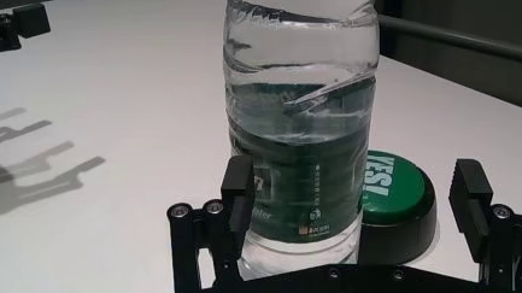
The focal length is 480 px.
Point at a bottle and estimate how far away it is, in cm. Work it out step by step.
Pixel: (303, 59)
Edges: (223, 48), (379, 48)
Size in the image = 379 − 223 = 156 px
Physical size ≈ 6.0 cm
Depth = focal length × physical size ÷ size in the image = 480 × 6.0 ÷ 156 = 18.5 cm
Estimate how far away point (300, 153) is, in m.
0.18
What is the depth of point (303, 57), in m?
0.17
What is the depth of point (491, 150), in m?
0.42
